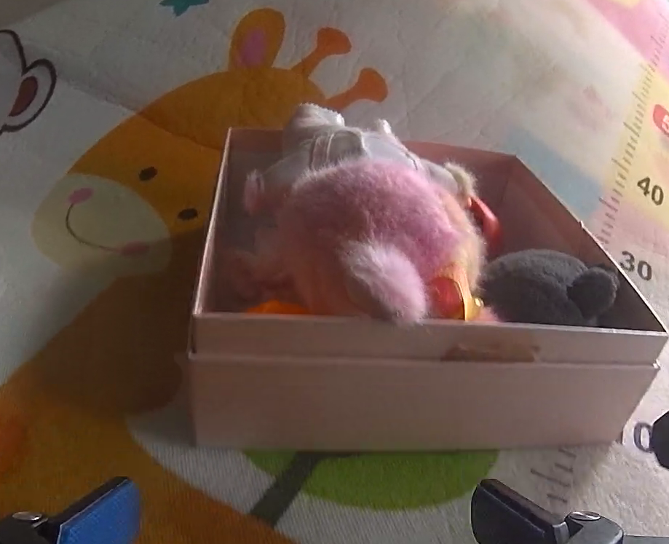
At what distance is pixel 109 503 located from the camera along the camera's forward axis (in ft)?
0.355

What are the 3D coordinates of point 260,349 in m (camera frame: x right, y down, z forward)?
(-0.025, 0.026, 0.182)

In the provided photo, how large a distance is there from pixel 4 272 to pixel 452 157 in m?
0.293

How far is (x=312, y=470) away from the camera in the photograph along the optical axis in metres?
0.204

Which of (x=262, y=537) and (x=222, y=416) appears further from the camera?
(x=222, y=416)

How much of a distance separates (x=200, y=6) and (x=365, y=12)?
0.458ft

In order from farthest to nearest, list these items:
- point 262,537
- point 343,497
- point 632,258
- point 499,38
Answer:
point 499,38, point 632,258, point 343,497, point 262,537

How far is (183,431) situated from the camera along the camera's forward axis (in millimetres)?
211

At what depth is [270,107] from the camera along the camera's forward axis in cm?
41.0

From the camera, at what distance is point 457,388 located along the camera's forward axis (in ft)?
0.658

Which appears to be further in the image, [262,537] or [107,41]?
[107,41]

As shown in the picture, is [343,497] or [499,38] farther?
[499,38]

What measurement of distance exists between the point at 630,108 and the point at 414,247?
406 millimetres

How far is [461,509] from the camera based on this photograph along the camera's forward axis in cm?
19.7

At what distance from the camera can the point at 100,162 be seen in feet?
1.305

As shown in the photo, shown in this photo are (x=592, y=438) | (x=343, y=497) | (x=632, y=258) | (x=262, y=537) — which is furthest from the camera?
(x=632, y=258)

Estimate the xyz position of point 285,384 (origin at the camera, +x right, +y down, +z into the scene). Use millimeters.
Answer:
(-17, 40, 190)

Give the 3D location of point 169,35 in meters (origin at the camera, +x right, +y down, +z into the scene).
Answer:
(-0.135, -0.205, 0.419)

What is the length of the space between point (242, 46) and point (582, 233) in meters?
0.297

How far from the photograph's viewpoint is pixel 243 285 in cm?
20.8

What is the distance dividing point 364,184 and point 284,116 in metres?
0.223

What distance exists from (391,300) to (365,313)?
0.010 meters

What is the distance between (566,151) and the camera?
436 mm
